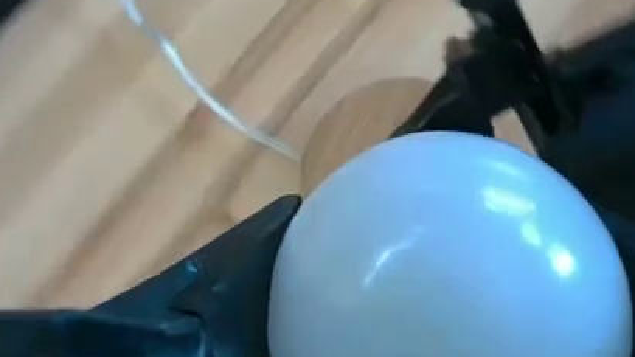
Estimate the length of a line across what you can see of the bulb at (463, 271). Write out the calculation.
Real span ≈ 5.6 cm
Opposite edges: (275, 271), (623, 271)
Span in pixels = 623 − 275 = 348 px
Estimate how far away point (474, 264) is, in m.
0.07
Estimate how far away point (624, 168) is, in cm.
12.0
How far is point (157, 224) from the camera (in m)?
0.35
